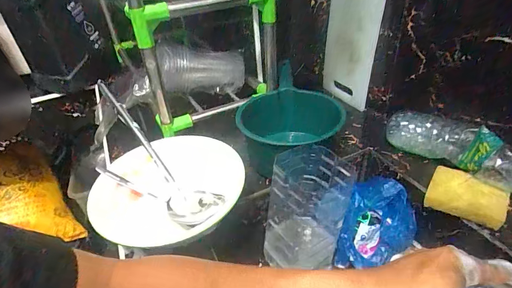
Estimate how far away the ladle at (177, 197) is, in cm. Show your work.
Edge pixels: (97, 82), (225, 202)
True size ≈ 29.2 cm
Apparent size = √((225 - 97)² + (202 - 82)²) = 175 px
Focal length ≈ 310 px
Distance = focal length × true size / apparent size = 310 × 29.2 / 175 = 51.7 cm
